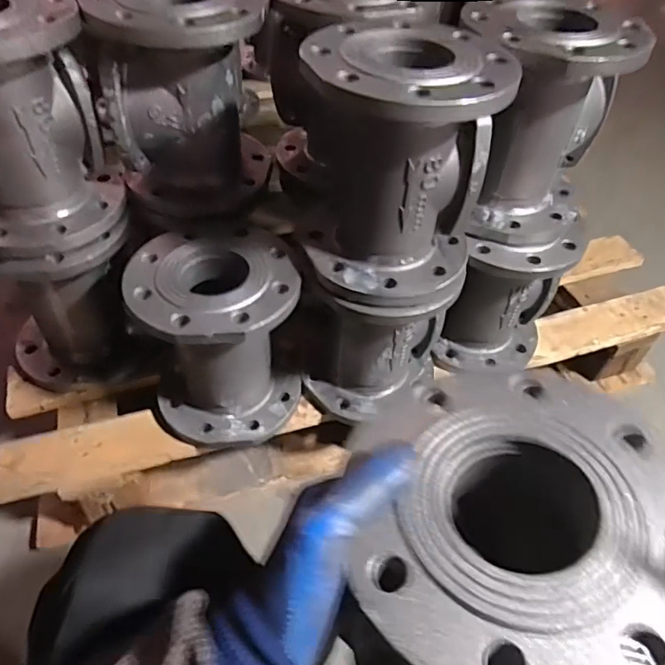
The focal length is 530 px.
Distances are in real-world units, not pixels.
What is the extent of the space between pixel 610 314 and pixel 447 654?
834mm

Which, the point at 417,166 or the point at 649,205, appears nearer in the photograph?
the point at 417,166

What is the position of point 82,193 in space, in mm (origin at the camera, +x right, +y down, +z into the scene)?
(-304, -169, 644)

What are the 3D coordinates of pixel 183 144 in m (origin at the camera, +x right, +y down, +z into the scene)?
(-0.177, -0.223, 0.630)

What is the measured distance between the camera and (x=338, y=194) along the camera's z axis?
61.9cm

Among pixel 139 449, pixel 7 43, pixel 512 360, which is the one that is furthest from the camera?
pixel 512 360

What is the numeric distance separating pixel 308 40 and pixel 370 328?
0.320 m

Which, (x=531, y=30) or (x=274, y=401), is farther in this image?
(x=274, y=401)

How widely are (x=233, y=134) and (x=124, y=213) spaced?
0.167 m

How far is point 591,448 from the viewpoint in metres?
0.298

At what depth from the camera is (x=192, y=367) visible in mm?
639

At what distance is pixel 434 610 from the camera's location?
9.76 inches

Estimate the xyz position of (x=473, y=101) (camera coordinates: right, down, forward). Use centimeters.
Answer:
(11.1, -18.3, 41.8)

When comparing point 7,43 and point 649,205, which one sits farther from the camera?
point 649,205

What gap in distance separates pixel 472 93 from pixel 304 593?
38.0cm

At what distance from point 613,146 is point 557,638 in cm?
187.2

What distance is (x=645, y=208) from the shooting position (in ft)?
5.459

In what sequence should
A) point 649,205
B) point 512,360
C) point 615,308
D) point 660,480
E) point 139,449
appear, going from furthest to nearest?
point 649,205 → point 615,308 → point 512,360 → point 139,449 → point 660,480

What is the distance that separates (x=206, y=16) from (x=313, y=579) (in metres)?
0.518

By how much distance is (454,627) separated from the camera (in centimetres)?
24.2

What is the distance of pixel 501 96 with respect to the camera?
16.91 inches

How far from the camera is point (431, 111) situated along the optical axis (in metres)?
0.425

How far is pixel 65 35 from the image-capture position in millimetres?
491
